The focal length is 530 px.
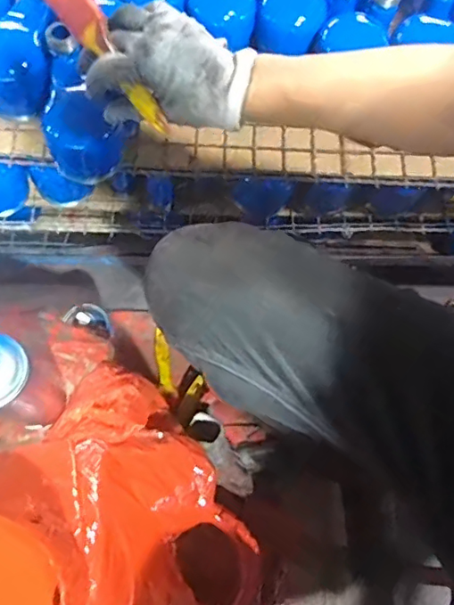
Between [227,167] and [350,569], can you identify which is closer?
[227,167]

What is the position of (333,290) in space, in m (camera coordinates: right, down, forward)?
(0.094, -0.011, 0.471)

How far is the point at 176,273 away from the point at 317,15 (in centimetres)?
40.2

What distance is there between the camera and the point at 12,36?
58.5cm

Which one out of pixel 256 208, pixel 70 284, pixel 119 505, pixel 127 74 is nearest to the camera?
pixel 127 74

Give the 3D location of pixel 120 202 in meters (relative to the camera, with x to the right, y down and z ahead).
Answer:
(-0.150, -0.142, 0.739)

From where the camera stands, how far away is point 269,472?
0.81 m

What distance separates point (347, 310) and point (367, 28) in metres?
0.38

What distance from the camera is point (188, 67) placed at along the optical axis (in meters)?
0.45

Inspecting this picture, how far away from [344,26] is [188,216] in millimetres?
310

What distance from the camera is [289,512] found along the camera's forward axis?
2.657 ft

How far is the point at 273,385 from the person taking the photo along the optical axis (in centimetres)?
47.8

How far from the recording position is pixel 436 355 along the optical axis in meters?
0.47

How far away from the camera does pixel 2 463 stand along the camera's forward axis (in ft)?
1.85

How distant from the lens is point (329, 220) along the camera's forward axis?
0.75m

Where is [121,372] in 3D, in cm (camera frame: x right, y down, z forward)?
(-12.4, 8.2, 61.9)

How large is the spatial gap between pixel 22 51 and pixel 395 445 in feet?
1.84

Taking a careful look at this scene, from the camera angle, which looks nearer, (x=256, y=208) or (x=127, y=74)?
(x=127, y=74)

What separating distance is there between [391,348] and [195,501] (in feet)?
1.13

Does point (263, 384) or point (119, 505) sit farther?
point (119, 505)

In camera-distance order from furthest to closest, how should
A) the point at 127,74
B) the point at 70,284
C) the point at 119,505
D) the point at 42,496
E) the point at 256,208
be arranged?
the point at 70,284 → the point at 256,208 → the point at 119,505 → the point at 42,496 → the point at 127,74

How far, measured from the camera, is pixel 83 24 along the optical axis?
0.45 metres

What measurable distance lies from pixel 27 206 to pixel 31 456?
34.4 centimetres
